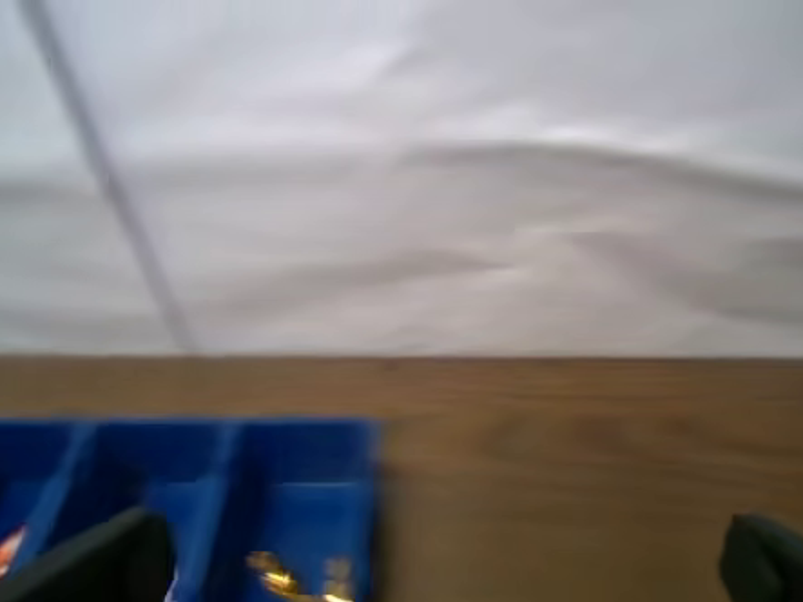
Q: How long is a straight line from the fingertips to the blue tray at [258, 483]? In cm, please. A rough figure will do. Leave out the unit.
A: 38
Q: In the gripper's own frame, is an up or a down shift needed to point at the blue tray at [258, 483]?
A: down
